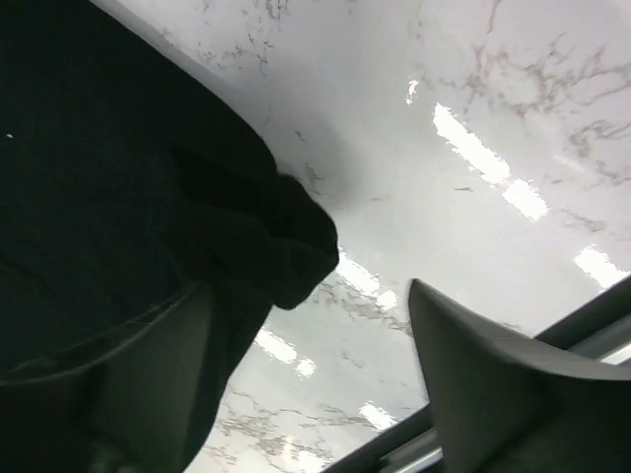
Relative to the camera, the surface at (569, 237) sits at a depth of 20.9cm.
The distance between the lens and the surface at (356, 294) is 24.4cm.
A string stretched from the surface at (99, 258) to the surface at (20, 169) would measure 6.9cm.
